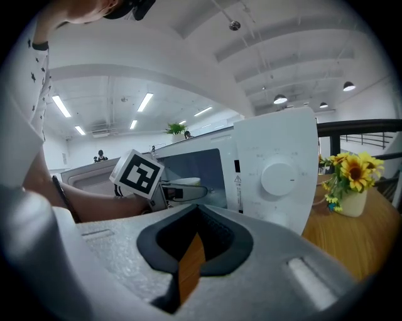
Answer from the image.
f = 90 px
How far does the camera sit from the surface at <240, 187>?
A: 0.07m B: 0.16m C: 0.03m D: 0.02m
B
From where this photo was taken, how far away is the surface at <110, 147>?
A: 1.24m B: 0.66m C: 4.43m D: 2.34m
C
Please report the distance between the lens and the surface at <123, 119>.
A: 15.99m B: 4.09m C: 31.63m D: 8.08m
B
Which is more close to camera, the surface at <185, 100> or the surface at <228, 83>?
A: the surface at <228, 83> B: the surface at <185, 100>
A
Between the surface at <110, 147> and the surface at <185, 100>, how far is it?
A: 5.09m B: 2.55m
A
